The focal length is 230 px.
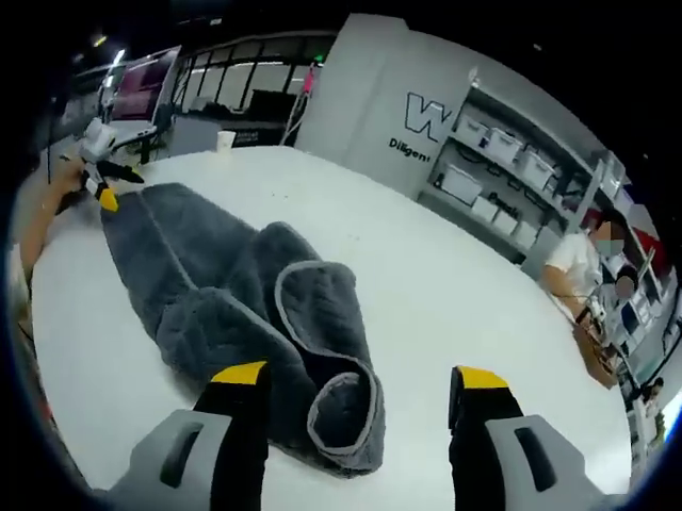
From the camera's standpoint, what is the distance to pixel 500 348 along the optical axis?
1.121ft

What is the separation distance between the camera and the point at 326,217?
490mm

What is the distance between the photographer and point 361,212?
1.934ft

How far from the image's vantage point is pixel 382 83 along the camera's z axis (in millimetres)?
1927

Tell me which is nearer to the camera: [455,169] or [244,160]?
[244,160]

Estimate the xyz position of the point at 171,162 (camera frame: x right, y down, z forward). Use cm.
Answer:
(-56.7, -32.3, 47.6)

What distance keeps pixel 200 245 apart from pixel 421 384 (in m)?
0.35

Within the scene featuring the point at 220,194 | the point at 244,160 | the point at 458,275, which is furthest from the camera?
the point at 244,160

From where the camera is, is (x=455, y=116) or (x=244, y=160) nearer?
(x=244, y=160)

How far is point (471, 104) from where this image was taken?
5.580 feet

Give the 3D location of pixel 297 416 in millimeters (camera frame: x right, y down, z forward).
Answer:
(-42, 115, 140)

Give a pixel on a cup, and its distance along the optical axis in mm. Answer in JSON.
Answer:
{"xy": [225, 139], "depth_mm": 623}

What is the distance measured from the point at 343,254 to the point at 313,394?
27.6 centimetres

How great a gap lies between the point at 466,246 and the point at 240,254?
69.6 cm

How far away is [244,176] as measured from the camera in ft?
1.76

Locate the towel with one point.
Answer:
(223, 287)

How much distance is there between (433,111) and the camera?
194.2 centimetres

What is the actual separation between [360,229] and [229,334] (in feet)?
1.30

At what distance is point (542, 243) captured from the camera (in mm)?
1047
